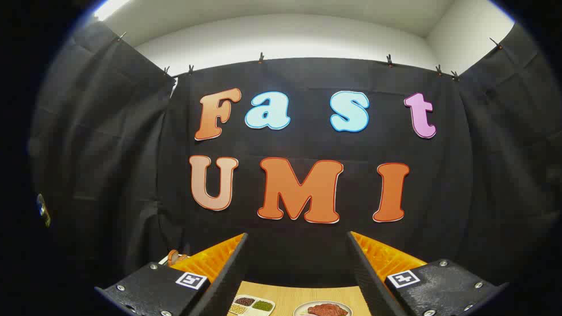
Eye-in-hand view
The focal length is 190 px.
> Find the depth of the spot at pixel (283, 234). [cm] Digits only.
74.9
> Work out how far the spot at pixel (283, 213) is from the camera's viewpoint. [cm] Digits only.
75.8
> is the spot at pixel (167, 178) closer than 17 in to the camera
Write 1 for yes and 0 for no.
0
